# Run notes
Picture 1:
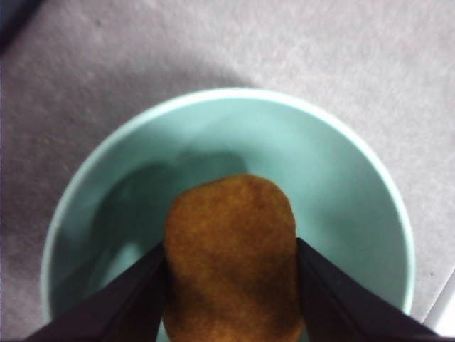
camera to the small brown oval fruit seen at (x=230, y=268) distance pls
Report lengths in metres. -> 0.097 m
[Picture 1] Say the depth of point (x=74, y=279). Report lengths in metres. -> 0.111 m
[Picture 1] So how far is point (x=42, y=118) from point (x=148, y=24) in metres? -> 0.067 m
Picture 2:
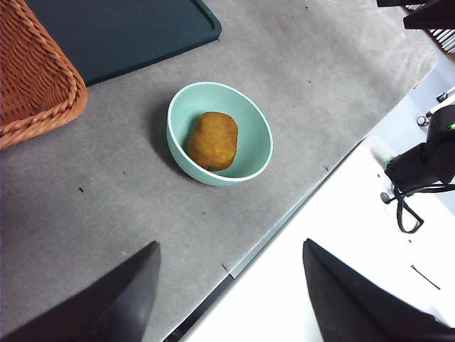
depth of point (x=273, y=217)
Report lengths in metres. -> 0.388 m
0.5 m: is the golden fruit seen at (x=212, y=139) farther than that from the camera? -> no
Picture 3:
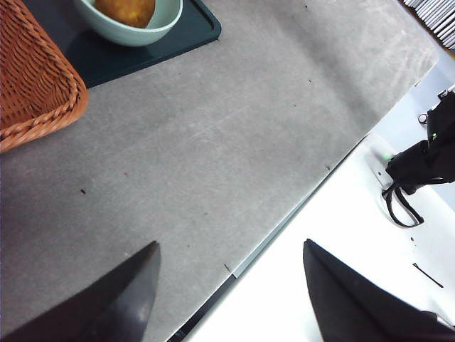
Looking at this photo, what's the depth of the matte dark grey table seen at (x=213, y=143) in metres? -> 0.395 m
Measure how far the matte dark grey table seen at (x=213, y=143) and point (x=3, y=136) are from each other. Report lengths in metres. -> 0.215 m
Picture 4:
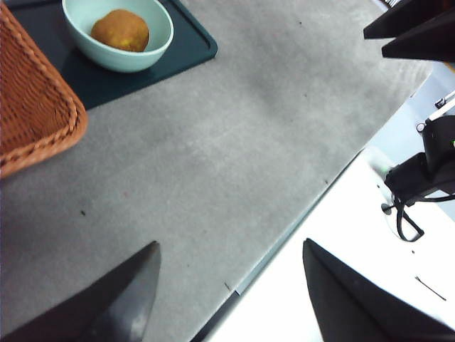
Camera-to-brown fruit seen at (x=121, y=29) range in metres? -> 0.372 m
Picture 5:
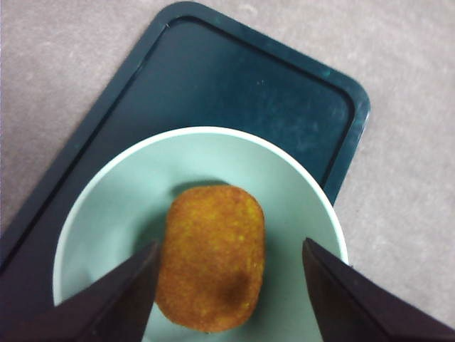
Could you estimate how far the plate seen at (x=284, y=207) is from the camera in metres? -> 0.167 m
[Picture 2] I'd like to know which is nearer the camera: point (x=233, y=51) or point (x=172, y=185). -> point (x=172, y=185)
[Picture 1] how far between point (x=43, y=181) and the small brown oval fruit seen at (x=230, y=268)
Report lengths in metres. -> 0.104 m
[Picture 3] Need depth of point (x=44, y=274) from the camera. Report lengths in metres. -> 0.263 m
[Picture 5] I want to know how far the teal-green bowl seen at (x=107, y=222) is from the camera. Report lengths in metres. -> 0.157 m
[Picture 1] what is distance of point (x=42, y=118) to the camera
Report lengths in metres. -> 0.149 m
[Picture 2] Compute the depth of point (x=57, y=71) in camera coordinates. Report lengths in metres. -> 0.280 m
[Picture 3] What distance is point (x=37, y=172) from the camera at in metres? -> 0.294 m
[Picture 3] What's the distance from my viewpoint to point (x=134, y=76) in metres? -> 0.387 m
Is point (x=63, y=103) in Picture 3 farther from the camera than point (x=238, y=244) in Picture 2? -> no
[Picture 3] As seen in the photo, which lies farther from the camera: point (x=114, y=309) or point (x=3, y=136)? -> point (x=3, y=136)
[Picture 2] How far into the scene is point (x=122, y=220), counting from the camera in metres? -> 0.308 m
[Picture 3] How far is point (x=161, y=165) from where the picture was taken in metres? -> 0.352 m
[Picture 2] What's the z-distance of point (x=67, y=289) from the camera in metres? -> 0.266 m
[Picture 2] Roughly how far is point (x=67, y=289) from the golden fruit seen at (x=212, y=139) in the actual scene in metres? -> 0.187 m
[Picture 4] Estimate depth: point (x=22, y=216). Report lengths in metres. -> 0.285 m
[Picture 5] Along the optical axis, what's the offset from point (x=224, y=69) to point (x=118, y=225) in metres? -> -0.062 m
